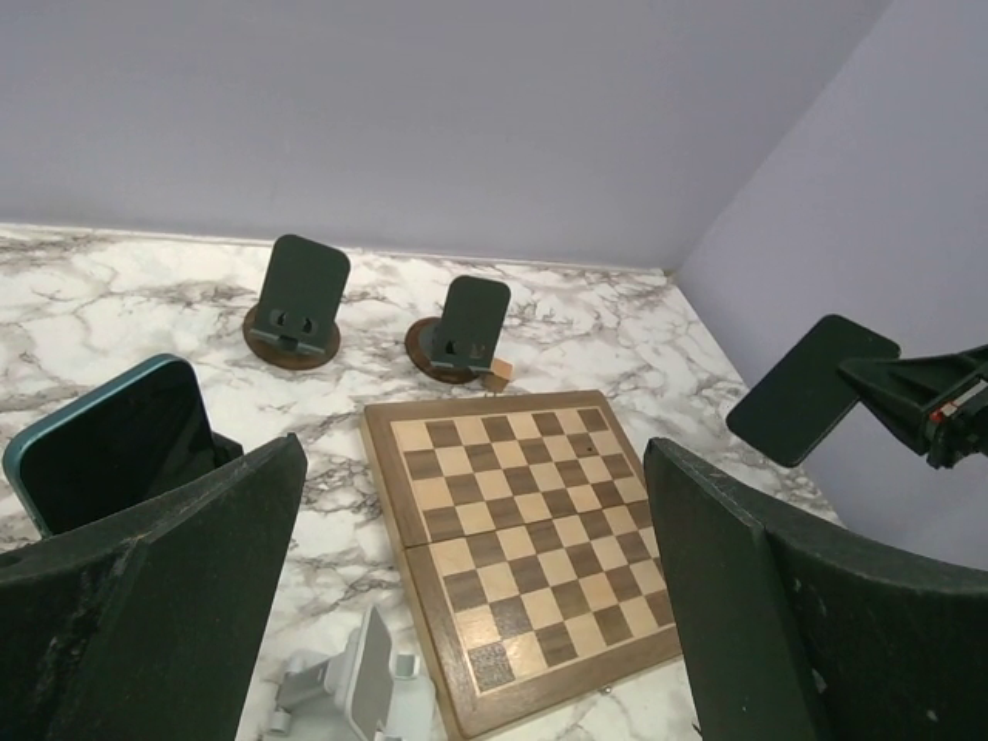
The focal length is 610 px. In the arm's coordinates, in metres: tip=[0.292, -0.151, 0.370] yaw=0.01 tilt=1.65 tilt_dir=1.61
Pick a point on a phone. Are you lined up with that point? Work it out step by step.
Phone: at (131, 440)
Going straight down, the gripper lands: below the picture
Offset right in the picture ≈ -0.097 m
Offset up in the picture ≈ 0.049 m
Picture right, in the arm's axes = (cos(yaw), sin(yaw)) = (cos(0.01), sin(0.01)) = (1.000, 0.010)
Picture up, in the arm's axes = (-sin(yaw), cos(yaw)) = (-0.010, 1.000)
Move = offset right × picture right + offset up × picture up = -0.097 × (1.000, 0.010) + 0.049 × (-0.010, 1.000) = (-0.097, 0.048) m
Target = tip + move = (0.292, -0.151) + (-0.097, 0.048) = (0.195, -0.103) m
Distance to move = √((-0.097)² + 0.048²) = 0.108 m
Lined up (within 0.02 m)? 0.108 ≥ 0.02, so no
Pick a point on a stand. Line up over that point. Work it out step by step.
Stand: at (345, 695)
Going straight down, the gripper lands: below the picture
Offset right in the picture ≈ 0.021 m
Offset up in the picture ≈ 0.011 m
Picture right, in the arm's axes = (cos(yaw), sin(yaw)) = (cos(0.01), sin(0.01)) = (1.000, 0.010)
Picture up, in the arm's axes = (-sin(yaw), cos(yaw)) = (-0.010, 1.000)
Move = offset right × picture right + offset up × picture up = 0.021 × (1.000, 0.010) + 0.011 × (-0.010, 1.000) = (0.021, 0.011) m
Target = tip + move = (0.292, -0.151) + (0.021, 0.011) = (0.313, -0.140) m
Distance to move = √(0.021² + 0.011²) = 0.024 m
Already lined up (within 0.02 m)? 0.024 ≥ 0.02, so no
